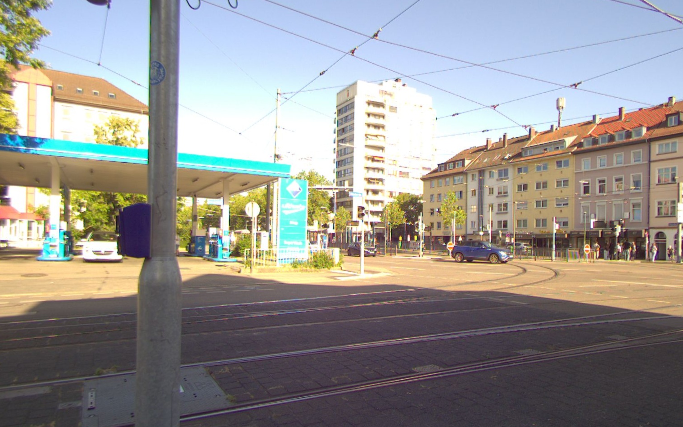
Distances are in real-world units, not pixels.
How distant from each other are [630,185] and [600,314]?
2290 inches

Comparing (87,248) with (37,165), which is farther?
(37,165)

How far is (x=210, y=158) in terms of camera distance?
22486mm

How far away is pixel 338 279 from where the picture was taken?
1528 cm

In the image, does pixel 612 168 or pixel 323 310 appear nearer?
pixel 323 310

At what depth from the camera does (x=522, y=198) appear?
231ft

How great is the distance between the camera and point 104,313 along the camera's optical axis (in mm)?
7634

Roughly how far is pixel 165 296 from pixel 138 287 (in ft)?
11.4

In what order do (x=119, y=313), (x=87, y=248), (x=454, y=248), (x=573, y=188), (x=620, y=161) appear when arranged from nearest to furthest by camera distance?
(x=119, y=313), (x=87, y=248), (x=454, y=248), (x=620, y=161), (x=573, y=188)

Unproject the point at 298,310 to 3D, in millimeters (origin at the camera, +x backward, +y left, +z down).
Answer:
(-8014, 786, 1693)

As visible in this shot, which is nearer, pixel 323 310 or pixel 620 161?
pixel 323 310

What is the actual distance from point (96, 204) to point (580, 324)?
4525cm

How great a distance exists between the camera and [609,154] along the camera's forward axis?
58.5 m

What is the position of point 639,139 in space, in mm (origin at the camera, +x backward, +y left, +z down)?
(-55248, -37459, -8912)

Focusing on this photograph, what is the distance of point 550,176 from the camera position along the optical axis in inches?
2595

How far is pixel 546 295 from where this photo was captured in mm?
10774

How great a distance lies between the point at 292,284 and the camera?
13519 mm

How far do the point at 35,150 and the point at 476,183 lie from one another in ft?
230

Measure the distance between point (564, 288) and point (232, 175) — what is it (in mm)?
19329

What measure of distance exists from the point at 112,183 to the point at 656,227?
6017 cm

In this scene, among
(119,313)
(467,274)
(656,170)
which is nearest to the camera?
(119,313)

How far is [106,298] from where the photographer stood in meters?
10.1

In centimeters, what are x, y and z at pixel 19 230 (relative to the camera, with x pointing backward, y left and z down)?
(-4676, 3334, 175)
